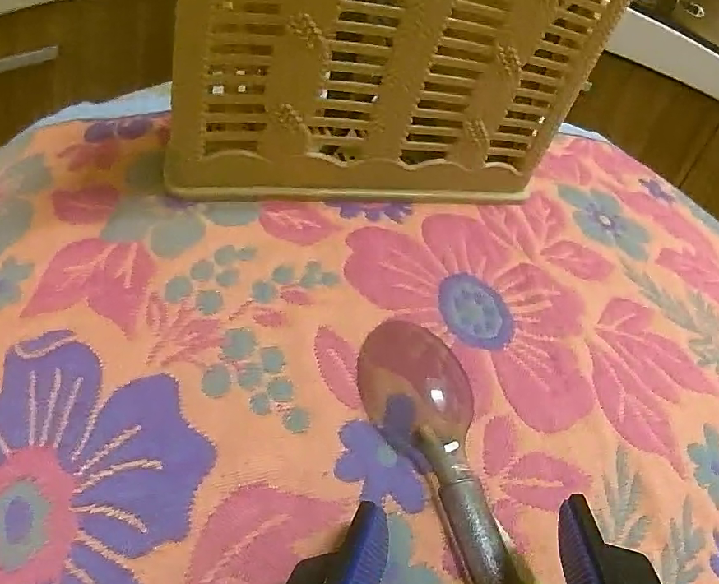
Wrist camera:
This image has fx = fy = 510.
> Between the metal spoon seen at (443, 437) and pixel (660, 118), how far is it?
20.9 inches
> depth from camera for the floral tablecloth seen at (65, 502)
4.4 inches
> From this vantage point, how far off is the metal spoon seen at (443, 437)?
5.7 inches
